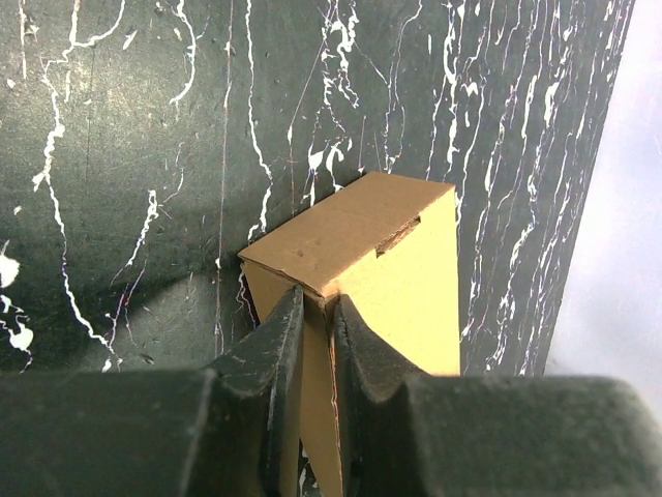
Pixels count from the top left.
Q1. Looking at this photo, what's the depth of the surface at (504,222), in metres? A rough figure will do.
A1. 0.37 m

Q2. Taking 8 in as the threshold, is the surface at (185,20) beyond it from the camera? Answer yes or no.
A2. no

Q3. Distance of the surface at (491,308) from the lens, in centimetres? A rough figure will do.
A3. 40 cm

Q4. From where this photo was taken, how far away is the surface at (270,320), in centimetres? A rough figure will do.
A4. 11 cm

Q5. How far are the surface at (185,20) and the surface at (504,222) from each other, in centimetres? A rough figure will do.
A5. 33 cm

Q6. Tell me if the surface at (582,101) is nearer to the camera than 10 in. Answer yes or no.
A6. no

